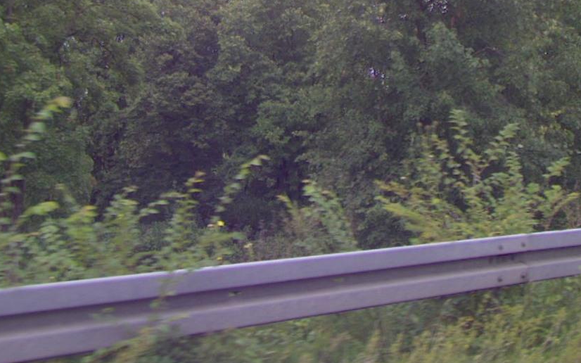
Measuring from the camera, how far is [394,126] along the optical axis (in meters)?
11.9

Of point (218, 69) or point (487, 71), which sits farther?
point (218, 69)

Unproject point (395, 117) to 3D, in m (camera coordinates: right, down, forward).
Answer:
(1.75, -1.06, 11.90)

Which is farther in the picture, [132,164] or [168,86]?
[132,164]

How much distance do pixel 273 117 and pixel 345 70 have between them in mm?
19182

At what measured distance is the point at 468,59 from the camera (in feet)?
32.8

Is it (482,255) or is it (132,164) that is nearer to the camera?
(482,255)

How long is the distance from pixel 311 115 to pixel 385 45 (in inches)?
776

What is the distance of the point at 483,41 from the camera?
11.2 metres

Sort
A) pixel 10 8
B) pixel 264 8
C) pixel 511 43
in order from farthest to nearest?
pixel 264 8
pixel 10 8
pixel 511 43

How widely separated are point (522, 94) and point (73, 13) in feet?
39.5

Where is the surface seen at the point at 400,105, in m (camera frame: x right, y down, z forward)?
(1.81, -1.24, 11.74)

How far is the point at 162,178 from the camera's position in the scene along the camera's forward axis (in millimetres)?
34709

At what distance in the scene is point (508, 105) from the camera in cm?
1098

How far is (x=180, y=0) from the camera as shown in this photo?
40439 millimetres

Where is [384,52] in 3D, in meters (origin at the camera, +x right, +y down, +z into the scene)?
(1.48, -1.98, 11.09)

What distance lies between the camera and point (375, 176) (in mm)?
11276

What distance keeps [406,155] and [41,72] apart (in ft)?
27.7

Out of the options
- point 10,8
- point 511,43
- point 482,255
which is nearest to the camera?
point 482,255

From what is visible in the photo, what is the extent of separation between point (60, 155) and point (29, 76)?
2.57 m

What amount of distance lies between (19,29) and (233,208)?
2360cm

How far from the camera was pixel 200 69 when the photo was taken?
3341 centimetres

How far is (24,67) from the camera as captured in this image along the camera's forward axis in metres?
15.0
